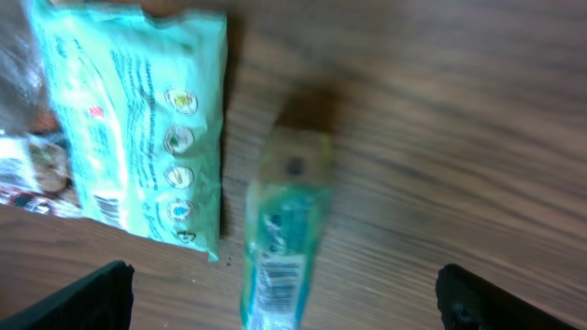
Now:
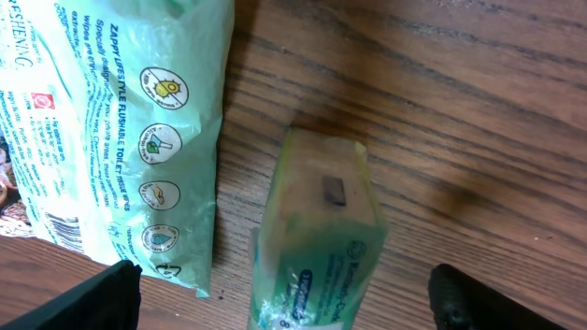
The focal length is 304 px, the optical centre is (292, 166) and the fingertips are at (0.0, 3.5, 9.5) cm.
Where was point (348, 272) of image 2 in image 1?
[304, 216]
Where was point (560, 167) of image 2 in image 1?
[474, 148]
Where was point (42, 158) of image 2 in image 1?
[95, 154]
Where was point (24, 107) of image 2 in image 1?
[84, 118]
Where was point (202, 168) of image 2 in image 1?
[209, 157]
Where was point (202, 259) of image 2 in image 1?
[211, 229]
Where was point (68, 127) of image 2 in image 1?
[113, 130]
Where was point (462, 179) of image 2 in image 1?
[403, 159]
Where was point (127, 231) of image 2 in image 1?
[155, 205]
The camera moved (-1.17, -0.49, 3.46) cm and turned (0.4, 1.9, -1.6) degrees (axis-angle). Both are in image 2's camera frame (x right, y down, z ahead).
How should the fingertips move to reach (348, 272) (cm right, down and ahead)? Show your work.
Same point in image 1: (304, 216)
Lens distortion: small
Without the rotation = (304, 216) rotated by (-0.4, -1.9, 1.6) degrees = (292, 218)
Parallax in x = 292 - 348 = -56 px
Pixels from centre = 292 - 292 = 0 px
Depth = (focal length × move right - pixels from centre × move ahead) / parallax = (304 × (-1.17) - 0 × 3.46) / (-56) = (-355.68 - 0) / (-56) = -355.68 / (-56) = 6.4 cm
Right of the camera = (x - centre x) × depth / focal length = (348 - 292) × 6.4 / 304 = 1.2 cm
Down from the camera = (y - centre y) × depth / focal length = (272 - 166) × 6.4 / 304 = 2.2 cm
From the fingertips = (right, down, depth) - fingertips = (1.2, 2.2, 6.4) - (0.0, 3.5, 9.5) = (1.2, -1.3, -3.1) cm
Would the fingertips close on that exact spot? no
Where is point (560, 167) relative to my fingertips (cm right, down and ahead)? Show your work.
Same point in image 1: (474, 148)
Lens distortion: small
Without the rotation = (474, 148) rotated by (-0.4, -1.9, 1.6) degrees = (461, 155)
Parallax in x = 461 - 560 = -99 px
Pixels from centre = 461 - 292 = 169 px
Depth = (focal length × move right - pixels from centre × move ahead) / parallax = (304 × (-1.17) - 169 × 3.46) / (-99) = (-355.68 - 584.74) / (-99) = -940.42 / (-99) = 9.5 cm
Right of the camera = (x - centre x) × depth / focal length = (560 - 292) × 9.5 / 304 = 8.4 cm
Down from the camera = (y - centre y) × depth / focal length = (167 - 166) × 9.5 / 304 = 0.0 cm
From the fingertips = (right, down, depth) - fingertips = (8.4, 0.0, 9.5) - (0.0, 3.5, 9.5) = (8.4, -3.5, 0.0) cm
Would the fingertips close on that exact spot? no
